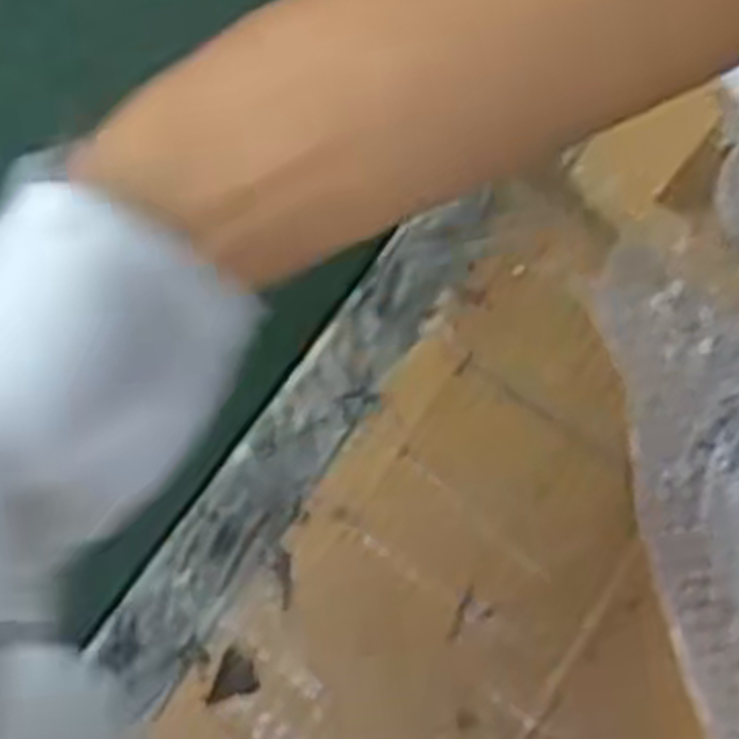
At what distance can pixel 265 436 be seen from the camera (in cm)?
49.3

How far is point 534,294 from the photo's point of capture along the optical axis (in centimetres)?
50.8

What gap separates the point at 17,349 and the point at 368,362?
0.234m

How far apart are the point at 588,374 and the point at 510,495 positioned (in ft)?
0.167

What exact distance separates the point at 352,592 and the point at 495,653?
0.166ft

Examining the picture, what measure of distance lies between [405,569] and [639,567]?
7.8 cm

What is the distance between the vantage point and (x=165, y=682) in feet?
1.520

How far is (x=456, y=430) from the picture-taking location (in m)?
0.492

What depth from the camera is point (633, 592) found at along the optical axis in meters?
0.483

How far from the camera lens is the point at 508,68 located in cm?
31.9

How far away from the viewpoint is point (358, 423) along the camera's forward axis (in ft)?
1.617

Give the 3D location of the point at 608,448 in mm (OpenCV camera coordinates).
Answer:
(81, 26, 492)

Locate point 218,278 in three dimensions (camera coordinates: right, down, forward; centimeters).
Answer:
(-3.4, -2.0, 31.3)

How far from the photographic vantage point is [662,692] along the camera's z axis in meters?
0.474

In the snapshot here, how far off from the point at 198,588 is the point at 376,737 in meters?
0.075

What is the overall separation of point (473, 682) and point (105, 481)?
200 mm

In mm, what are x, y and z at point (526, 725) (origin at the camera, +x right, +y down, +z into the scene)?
(50, 113, 469)

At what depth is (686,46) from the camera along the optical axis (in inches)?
12.99
